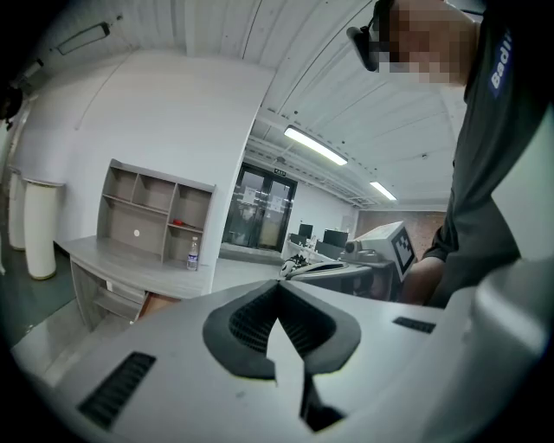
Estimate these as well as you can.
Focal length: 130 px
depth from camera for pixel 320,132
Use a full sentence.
Pixel 320,132 has a depth from the camera of 7 feet.
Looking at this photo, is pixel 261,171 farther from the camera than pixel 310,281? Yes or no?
Yes.
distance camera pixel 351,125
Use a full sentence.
The depth of pixel 351,125 is 5 feet.
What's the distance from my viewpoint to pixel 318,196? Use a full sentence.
The estimated depth of pixel 318,196 from the camera is 15 feet.
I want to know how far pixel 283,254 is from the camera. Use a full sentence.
Pixel 283,254 is at a depth of 14 feet.
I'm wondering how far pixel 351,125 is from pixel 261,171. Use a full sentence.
The distance from pixel 261,171 to pixel 351,125 is 9 feet.
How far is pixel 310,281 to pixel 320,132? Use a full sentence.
The actual distance between pixel 310,281 and pixel 320,132 is close to 9 feet.
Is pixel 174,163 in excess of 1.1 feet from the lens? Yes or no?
Yes.
